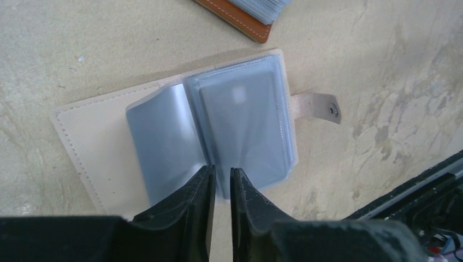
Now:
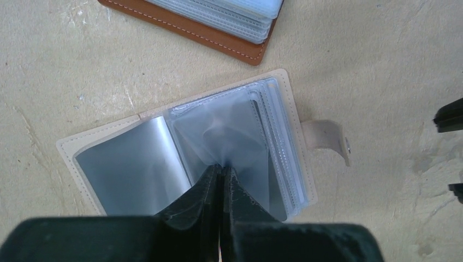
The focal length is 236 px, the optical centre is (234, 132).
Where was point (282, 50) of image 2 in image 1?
[278, 33]
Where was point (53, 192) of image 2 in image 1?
[29, 178]
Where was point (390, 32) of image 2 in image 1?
[345, 30]
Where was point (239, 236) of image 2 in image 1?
on the gripper
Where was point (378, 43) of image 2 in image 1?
[338, 38]
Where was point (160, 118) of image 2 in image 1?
[180, 85]
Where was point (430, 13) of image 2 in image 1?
[365, 21]
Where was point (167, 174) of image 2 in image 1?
[183, 144]
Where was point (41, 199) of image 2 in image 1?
[8, 189]
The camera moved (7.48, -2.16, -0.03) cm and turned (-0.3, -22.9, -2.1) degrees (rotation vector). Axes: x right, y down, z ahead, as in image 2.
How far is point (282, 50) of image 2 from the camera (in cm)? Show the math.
Same point in image 1: (278, 33)
Lens distortion: small
Without the rotation = (278, 33) rotated by (0.3, 22.9, 2.1) degrees = (395, 17)
Parallax in x = 395 - 282 = 113 px
Pixels from centre = 395 - 234 = 161 px
Depth = (focal length * move right - pixels from centre * move ahead) / parallax = (236 * 7.48 - 161 * (-0.03)) / 113 = (1765.28 - (-4.83)) / 113 = 1770.11 / 113 = 15.7 cm
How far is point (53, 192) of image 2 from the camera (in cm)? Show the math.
Same point in image 1: (29, 178)
Lens distortion: small
Without the rotation = (29, 178) rotated by (0.3, 22.9, 2.1) degrees = (156, 163)
Parallax in x = 156 - 53 = 103 px
Pixels from centre = 156 - 234 = -78 px
Depth = (focal length * move right - pixels from centre * move ahead) / parallax = (236 * 7.48 - (-78) * (-0.03)) / 103 = (1765.28 - 2.34) / 103 = 1762.94 / 103 = 17.1 cm
